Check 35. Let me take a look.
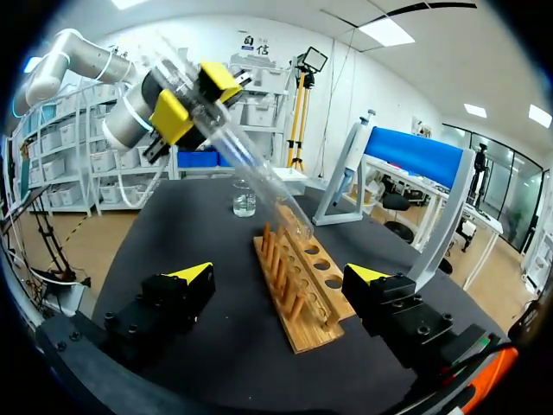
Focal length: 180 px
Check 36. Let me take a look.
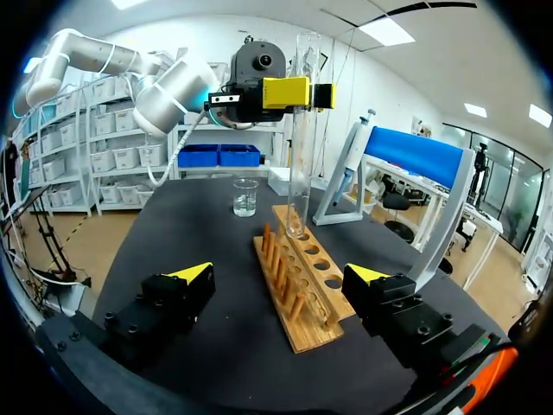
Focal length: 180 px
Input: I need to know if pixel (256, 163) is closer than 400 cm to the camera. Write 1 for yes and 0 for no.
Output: 1
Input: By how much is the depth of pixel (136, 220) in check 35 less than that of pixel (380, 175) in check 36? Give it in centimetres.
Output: 262.6 cm.
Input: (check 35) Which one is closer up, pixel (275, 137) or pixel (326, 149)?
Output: Pixel (275, 137).
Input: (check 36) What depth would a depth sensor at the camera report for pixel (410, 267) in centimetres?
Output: 31.4 cm.
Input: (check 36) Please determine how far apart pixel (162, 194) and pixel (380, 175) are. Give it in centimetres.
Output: 338.3 cm.
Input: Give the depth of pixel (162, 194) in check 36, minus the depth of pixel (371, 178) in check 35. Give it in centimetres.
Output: -255.8 cm.
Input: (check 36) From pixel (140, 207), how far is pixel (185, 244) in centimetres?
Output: 185.1 cm.
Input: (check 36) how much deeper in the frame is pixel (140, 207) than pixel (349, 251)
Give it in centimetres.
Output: 122.0 cm.
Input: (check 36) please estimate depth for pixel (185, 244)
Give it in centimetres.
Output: 33.2 cm.
